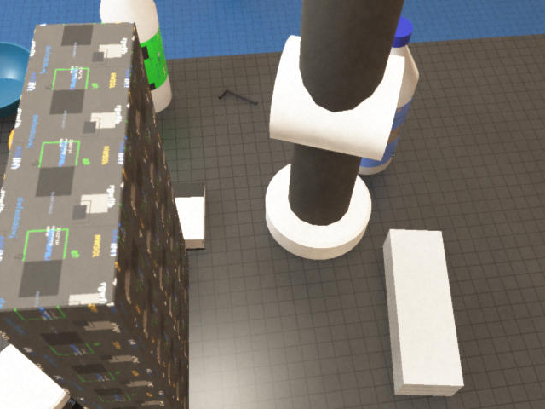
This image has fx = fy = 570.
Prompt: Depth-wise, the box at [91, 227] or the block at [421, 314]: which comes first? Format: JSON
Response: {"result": "box"}

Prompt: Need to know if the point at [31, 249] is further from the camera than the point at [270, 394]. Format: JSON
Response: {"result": false}

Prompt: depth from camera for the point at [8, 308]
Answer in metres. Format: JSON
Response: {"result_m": 0.245}

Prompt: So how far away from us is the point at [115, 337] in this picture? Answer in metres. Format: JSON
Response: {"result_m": 0.283}

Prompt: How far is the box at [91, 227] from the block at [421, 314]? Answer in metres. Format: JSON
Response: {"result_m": 0.375}

